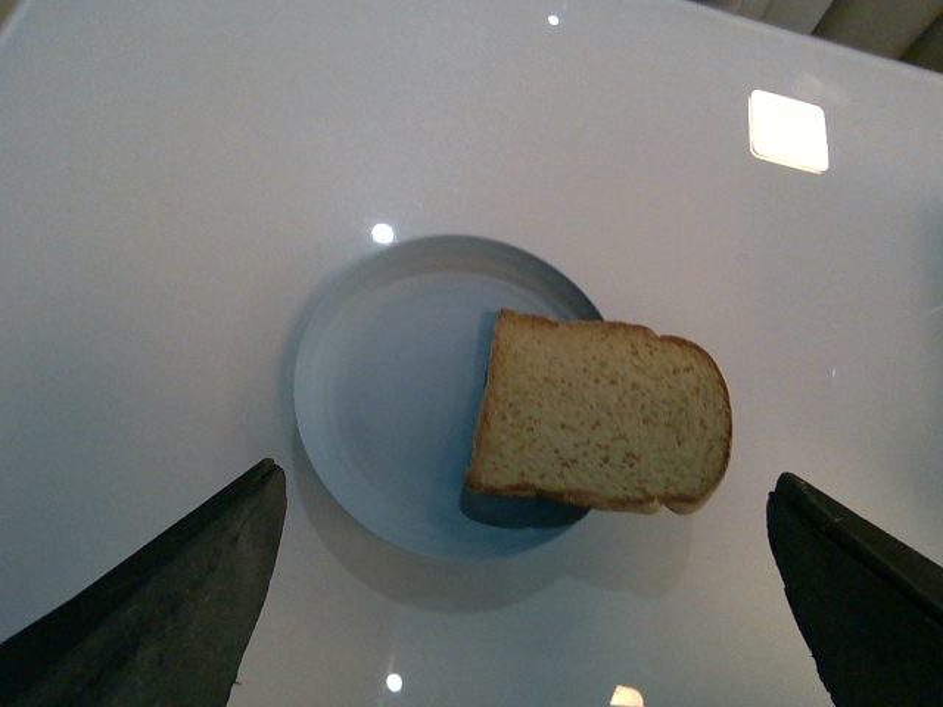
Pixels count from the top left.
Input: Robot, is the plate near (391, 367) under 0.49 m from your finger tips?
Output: Yes
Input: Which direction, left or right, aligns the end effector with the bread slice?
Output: Right
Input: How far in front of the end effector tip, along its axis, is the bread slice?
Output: 0.193 m
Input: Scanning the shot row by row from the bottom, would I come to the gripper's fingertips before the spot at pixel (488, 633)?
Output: No
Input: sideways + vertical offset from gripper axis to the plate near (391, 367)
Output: Left by 0.057 m, down by 0.114 m
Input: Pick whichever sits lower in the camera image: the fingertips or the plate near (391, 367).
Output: The fingertips
